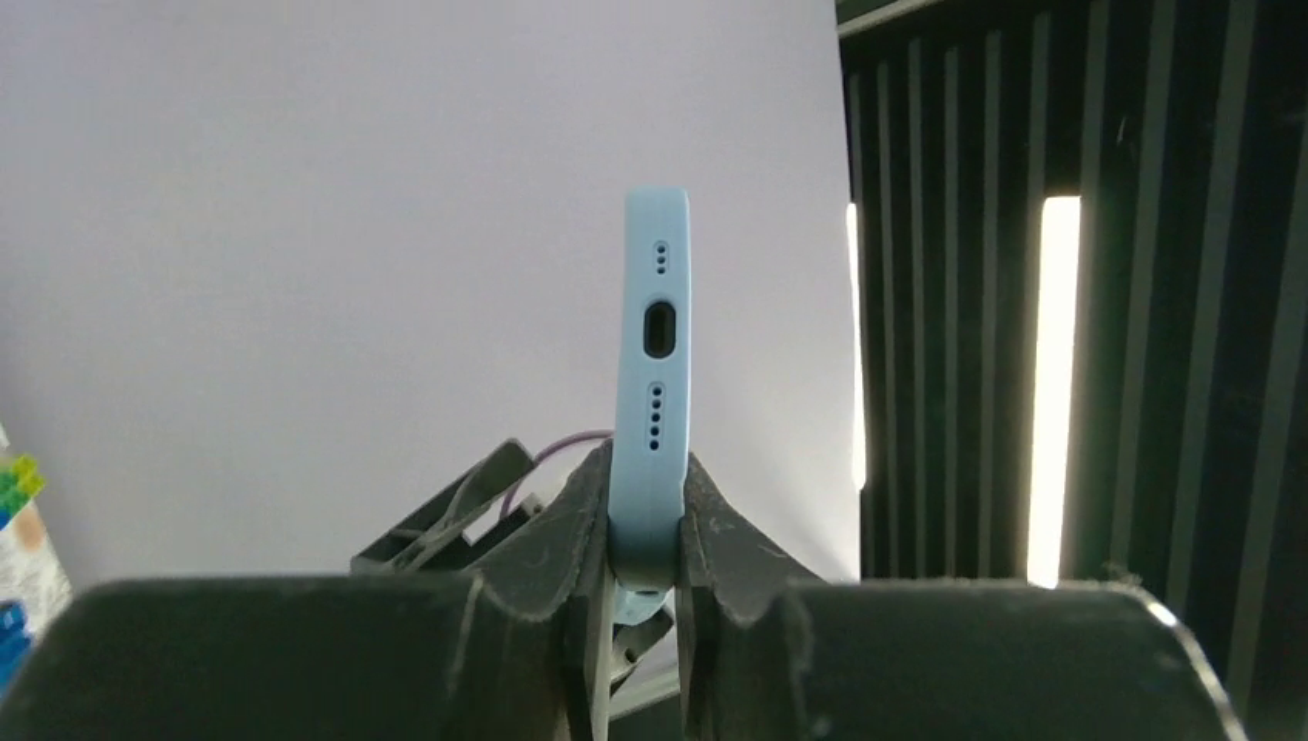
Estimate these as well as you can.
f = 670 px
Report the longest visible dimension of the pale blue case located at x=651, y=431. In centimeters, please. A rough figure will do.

about 8 centimeters

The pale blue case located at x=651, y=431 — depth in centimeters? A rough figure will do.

about 11 centimeters

